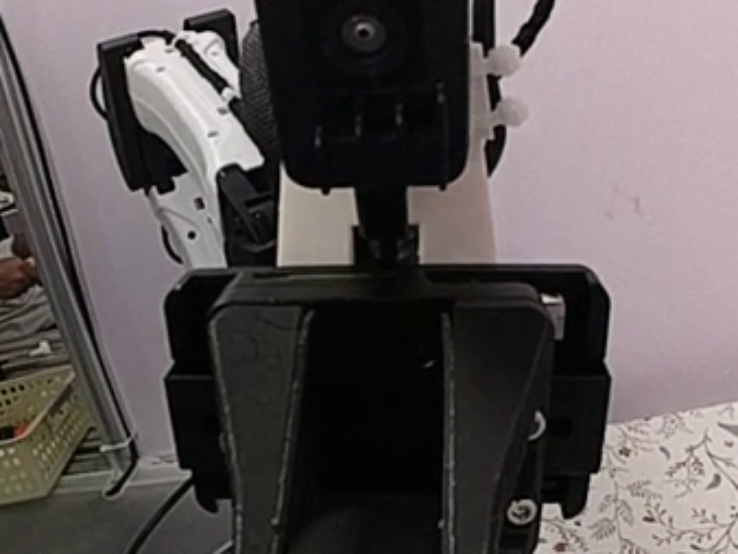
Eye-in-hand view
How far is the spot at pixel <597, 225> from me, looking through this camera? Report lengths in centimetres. 71 centimetres
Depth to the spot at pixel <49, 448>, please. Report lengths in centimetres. 80 centimetres
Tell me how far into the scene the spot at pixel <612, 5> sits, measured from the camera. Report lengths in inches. 25 inches
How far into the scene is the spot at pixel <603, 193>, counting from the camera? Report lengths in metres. 0.69 metres
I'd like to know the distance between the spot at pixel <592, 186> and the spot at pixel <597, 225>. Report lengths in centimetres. 4 centimetres
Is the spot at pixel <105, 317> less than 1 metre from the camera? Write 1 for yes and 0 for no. 1
